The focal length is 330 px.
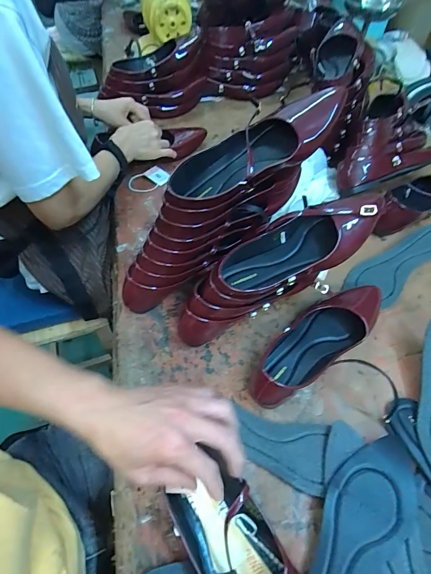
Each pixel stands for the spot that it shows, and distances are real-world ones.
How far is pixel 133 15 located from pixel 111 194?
1033 millimetres

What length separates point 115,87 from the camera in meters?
0.787

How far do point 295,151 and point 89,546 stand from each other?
1.851 ft

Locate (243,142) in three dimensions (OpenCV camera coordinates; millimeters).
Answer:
(37, -195, 454)

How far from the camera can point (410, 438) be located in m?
0.426

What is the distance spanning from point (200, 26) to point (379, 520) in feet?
3.832

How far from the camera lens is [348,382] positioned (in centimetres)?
47.2

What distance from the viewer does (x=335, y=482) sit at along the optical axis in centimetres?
38.1

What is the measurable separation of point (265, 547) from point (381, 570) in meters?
0.116

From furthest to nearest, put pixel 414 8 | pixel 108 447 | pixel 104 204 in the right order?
pixel 414 8 → pixel 104 204 → pixel 108 447

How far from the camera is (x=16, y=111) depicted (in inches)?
14.22

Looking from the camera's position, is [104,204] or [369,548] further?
[104,204]

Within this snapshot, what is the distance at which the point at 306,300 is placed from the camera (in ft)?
1.790

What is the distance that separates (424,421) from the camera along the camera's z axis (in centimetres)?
43.2

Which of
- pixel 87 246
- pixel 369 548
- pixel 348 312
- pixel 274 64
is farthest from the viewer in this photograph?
pixel 274 64

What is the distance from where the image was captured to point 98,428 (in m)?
0.287

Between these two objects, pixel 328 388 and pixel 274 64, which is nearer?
pixel 328 388

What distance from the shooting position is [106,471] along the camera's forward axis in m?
0.473

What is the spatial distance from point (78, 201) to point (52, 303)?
318 millimetres

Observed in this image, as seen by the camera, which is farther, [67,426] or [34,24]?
[34,24]

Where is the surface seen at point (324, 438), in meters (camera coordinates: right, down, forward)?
(0.136, 0.193, 0.418)

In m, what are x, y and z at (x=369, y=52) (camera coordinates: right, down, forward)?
(0.334, -0.512, 0.753)

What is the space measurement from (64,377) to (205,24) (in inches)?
43.08
